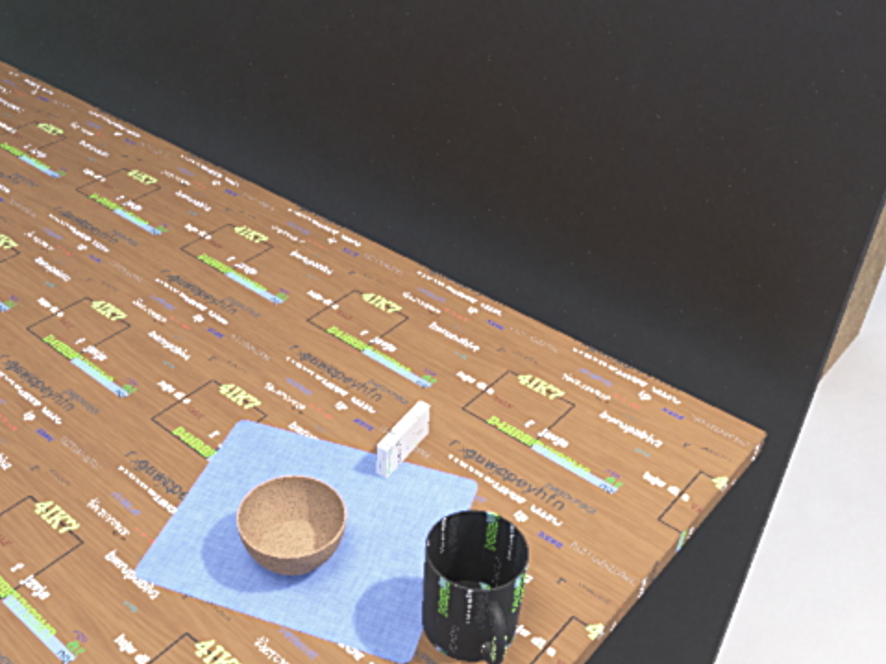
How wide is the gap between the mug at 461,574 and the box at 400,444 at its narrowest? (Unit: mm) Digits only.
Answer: 134
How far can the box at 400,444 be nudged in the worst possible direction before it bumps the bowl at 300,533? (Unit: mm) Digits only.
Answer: 74
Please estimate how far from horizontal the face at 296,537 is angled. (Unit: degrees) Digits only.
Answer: 0
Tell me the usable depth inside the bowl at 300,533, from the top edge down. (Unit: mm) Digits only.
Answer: 41
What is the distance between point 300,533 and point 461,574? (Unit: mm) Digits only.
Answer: 148
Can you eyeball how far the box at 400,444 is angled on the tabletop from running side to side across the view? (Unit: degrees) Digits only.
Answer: 59
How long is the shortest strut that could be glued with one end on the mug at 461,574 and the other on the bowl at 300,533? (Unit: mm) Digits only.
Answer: 79
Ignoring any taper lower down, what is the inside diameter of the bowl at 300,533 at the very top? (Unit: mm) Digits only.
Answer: 90
